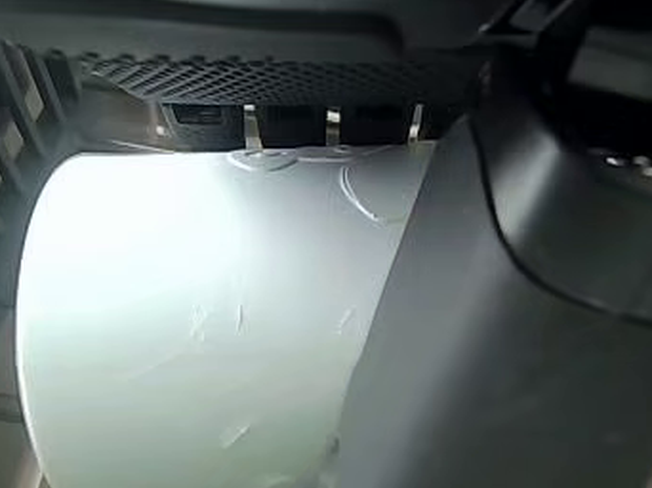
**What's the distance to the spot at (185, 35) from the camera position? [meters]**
0.06

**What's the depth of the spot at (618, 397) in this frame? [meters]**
0.06

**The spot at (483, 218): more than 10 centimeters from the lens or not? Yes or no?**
No.

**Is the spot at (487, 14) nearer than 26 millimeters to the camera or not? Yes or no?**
No.

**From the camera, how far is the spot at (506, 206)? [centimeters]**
6

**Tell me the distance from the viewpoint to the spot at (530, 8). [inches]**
2

